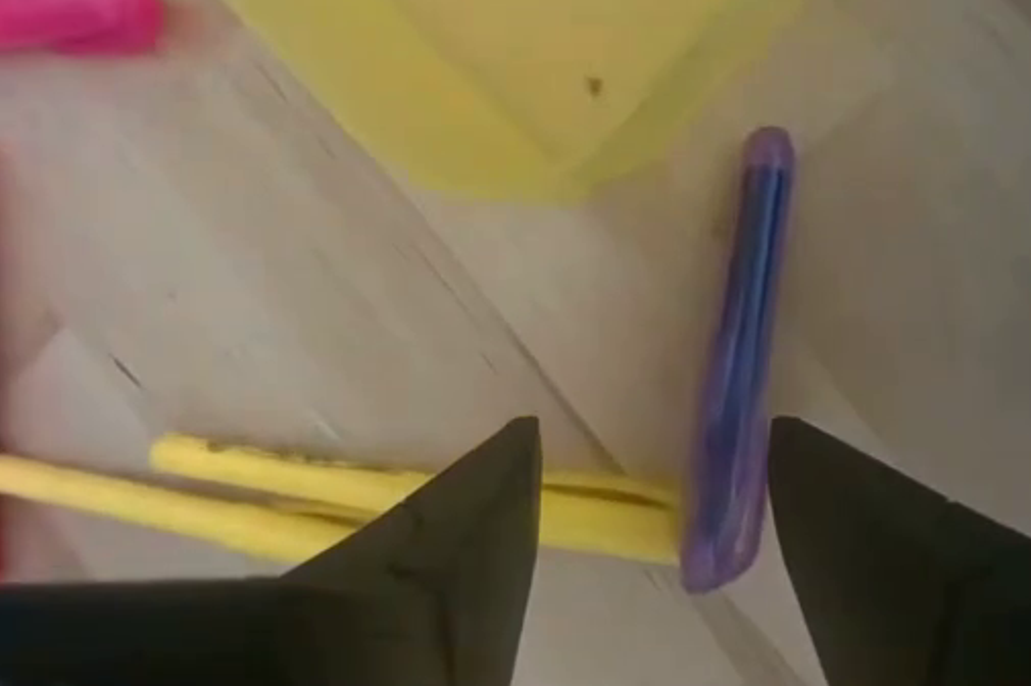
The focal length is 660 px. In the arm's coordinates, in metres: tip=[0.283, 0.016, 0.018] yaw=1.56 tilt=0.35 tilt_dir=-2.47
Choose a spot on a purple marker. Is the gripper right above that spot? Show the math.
Purple marker: pixel (729, 462)
Spot straight below the gripper: (681, 405)
Offset right in the picture: about 0.011 m
Offset up in the picture: about -0.009 m
Picture right, in the arm's axes = (cos(yaw), sin(yaw)) = (cos(1.56), sin(1.56)) = (0.011, 1.000)
Picture up, in the arm's axes = (-sin(yaw), cos(yaw)) = (-1.000, 0.011)
Move = offset right * picture right + offset up * picture up = 0.011 * (0.011, 1.000) + (-0.009) * (-1.000, 0.011) = (0.009, 0.011) m
Goal = tip + move = (0.283, 0.016) + (0.009, 0.011) = (0.292, 0.027) m
Distance to move = sqrt(0.009^2 + 0.011^2) = 0.014 m
Lined up (within 0.02 m)? 0.014 < 0.02, so yes
